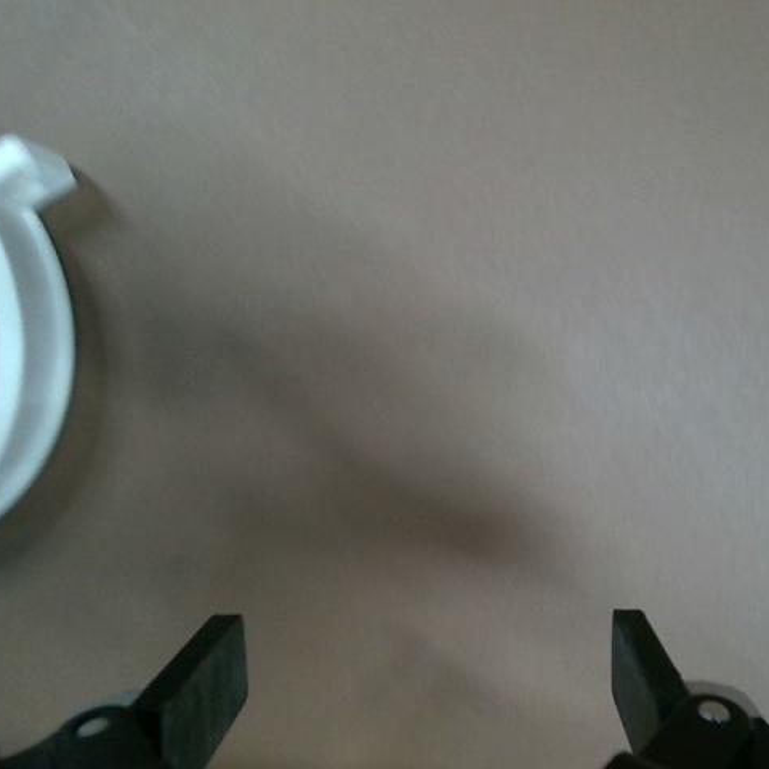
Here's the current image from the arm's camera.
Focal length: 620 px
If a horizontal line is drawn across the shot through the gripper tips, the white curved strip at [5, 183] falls above it.
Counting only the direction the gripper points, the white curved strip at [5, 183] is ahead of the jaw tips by 25 mm.
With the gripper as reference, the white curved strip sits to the left.
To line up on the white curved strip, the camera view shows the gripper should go up.
